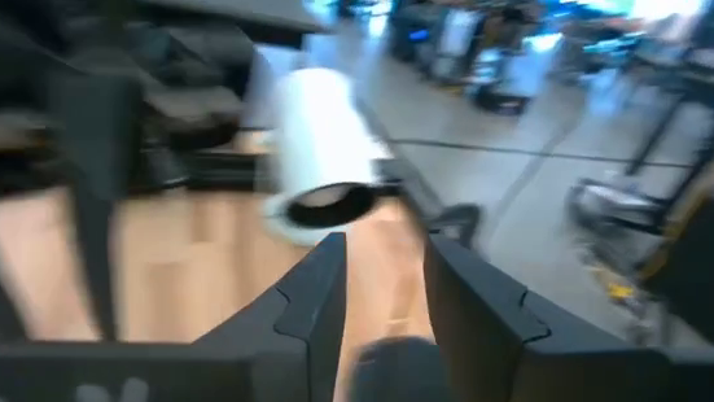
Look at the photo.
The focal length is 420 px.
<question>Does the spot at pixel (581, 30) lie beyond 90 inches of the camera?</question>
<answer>Yes.</answer>
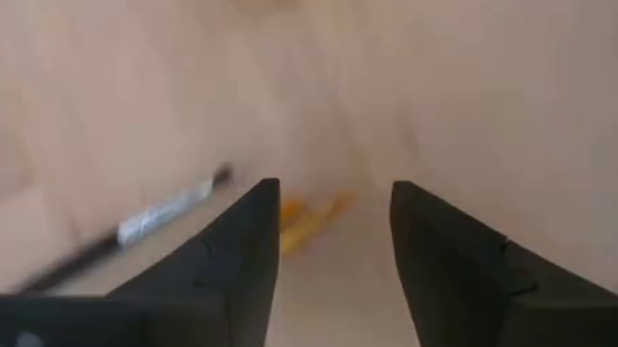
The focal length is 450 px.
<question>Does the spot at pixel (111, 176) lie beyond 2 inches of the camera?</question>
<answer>Yes.</answer>
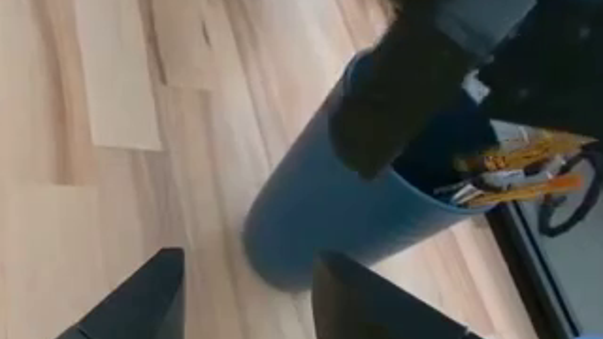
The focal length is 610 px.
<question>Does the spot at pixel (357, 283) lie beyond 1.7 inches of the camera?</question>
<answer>Yes.</answer>
